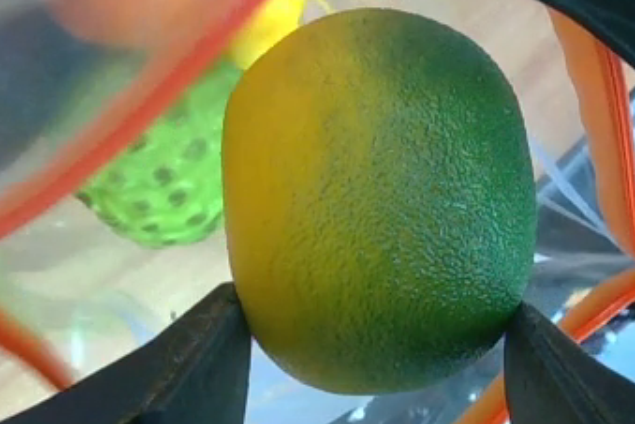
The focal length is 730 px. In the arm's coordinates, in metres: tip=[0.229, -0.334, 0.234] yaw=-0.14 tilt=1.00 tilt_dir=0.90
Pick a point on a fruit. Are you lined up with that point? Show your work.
Fruit: at (381, 211)
Where the gripper would land, going straight down: (378, 309)
Gap right in the picture: about -0.020 m
Gap up in the picture: about 0.021 m
Picture right, in the arm's axes = (cos(yaw), sin(yaw)) = (cos(-0.14), sin(-0.14)) = (0.990, -0.140)
Picture up, in the arm's axes = (-sin(yaw), cos(yaw)) = (0.140, 0.990)
Move = gap right * picture right + gap up * picture up = -0.020 * (0.990, -0.140) + 0.021 * (0.140, 0.990) = (-0.017, 0.024) m
Target = tip + move = (0.229, -0.334) + (-0.017, 0.024) = (0.212, -0.310) m
Length of the move = sqrt((-0.017)^2 + 0.024^2) = 0.029 m
Lined up (within 0.02 m)? 0.029 >= 0.02, so no
